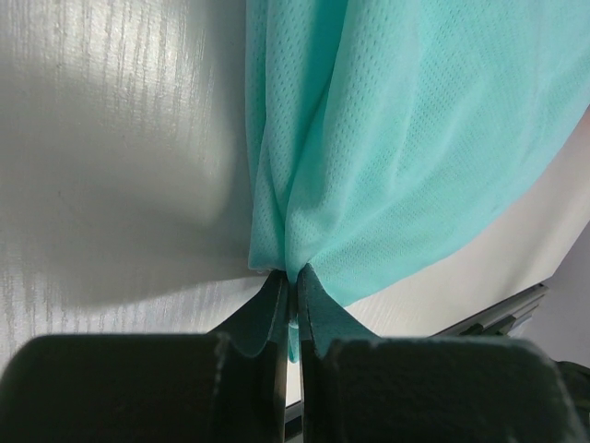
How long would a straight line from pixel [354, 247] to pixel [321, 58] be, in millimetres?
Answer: Approx. 84 mm.
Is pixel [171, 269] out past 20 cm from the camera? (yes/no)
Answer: No.
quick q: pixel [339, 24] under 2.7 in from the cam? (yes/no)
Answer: No.
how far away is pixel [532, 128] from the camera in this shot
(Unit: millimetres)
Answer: Approx. 200 mm.
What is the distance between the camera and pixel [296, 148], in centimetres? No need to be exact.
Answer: Approx. 11 cm.
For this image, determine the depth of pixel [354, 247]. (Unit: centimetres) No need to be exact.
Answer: Approx. 16 cm.
